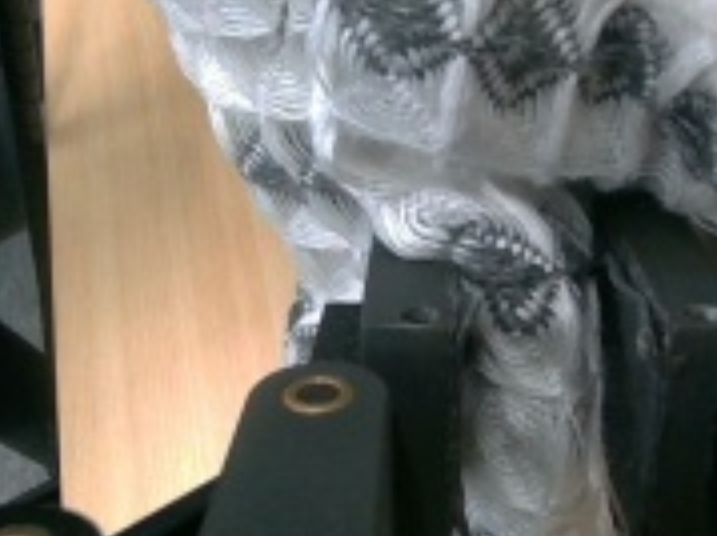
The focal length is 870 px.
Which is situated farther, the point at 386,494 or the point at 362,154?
the point at 362,154

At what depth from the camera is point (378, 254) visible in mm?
90

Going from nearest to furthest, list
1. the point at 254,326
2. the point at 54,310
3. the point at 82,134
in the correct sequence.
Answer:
the point at 254,326 → the point at 54,310 → the point at 82,134

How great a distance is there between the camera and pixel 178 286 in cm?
29.1

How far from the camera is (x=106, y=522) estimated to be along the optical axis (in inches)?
10.59

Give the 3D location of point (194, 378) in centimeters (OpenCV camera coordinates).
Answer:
(-4.9, 3.3, 27.4)

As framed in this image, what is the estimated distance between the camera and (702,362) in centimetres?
7.3

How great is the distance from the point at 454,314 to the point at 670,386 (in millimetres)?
20

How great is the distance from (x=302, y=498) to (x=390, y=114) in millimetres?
37

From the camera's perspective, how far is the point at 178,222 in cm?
30.2

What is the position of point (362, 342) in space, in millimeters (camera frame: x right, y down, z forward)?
(1, 6, 78)

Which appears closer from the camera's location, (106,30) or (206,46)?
(206,46)

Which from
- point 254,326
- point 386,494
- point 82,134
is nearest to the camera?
point 386,494

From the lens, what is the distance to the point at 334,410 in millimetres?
71

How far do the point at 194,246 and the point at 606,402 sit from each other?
22.1 centimetres

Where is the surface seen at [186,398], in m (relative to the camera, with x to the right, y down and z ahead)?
(-0.051, 0.039, 0.272)

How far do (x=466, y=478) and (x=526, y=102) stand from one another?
4.0cm

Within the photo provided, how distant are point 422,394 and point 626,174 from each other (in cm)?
3.2

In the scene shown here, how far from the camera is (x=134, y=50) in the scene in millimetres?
348

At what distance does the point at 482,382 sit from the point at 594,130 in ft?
0.091

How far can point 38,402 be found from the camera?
440mm

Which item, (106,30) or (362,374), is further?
(106,30)

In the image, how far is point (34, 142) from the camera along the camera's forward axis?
1.133 ft
